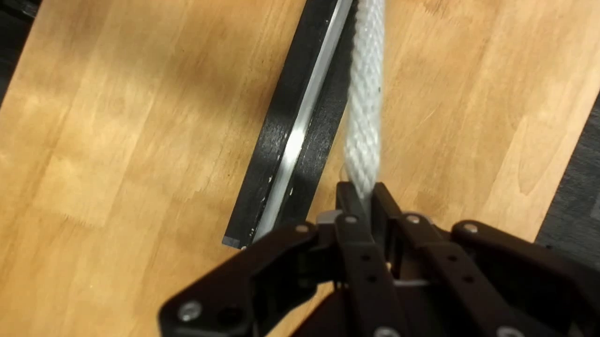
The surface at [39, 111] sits 36.5 centimeters from the camera.
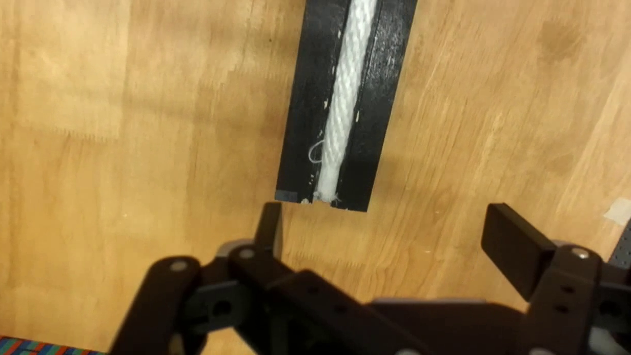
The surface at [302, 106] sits 24.6 centimeters from the camera.
